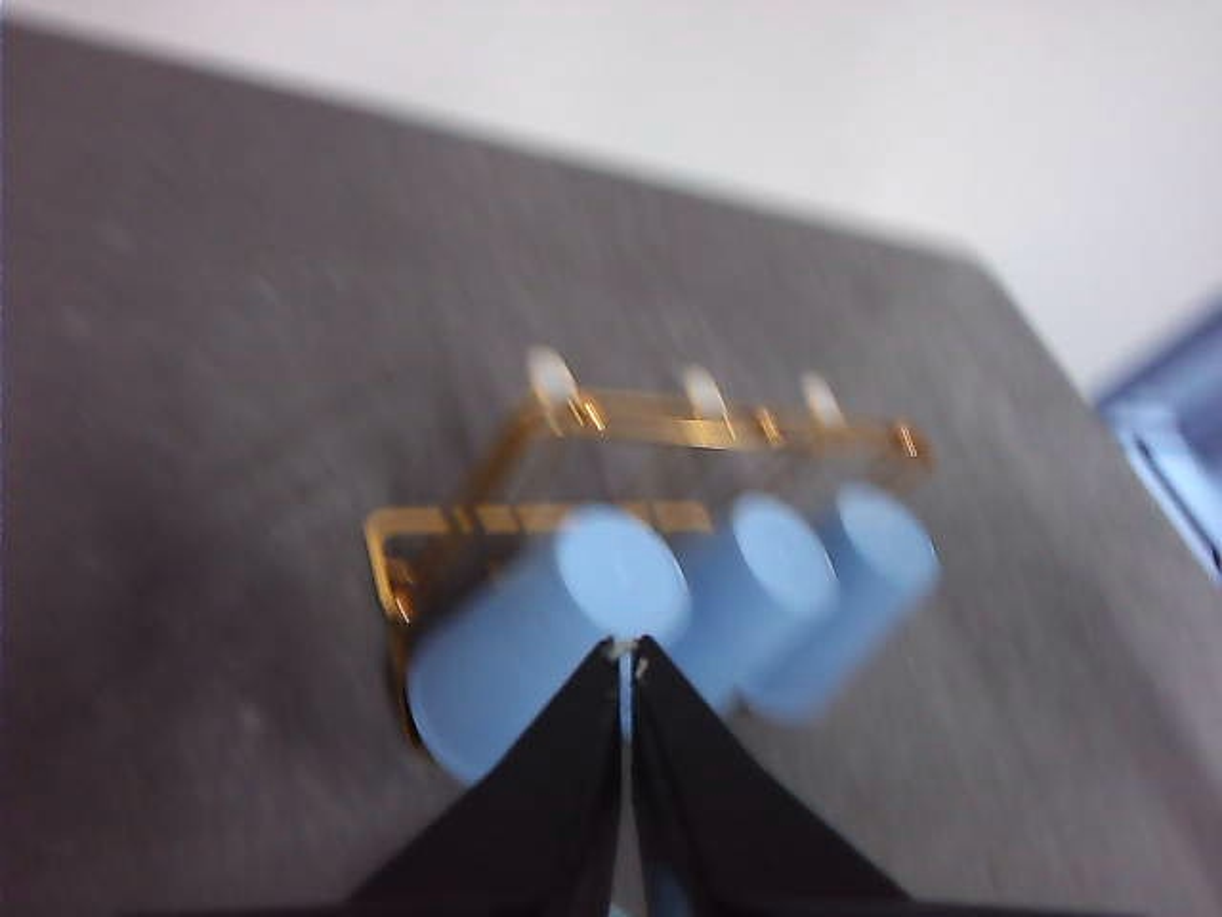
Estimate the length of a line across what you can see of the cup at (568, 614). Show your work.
True size ≈ 12.7 cm
Endpoints: (416, 723), (665, 546)
Apparent size = sqrt((665 - 416)^2 + (723 - 546)^2) = 305 px
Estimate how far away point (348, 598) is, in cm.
42.8
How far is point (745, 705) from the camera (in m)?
0.51
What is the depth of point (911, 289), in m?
0.97
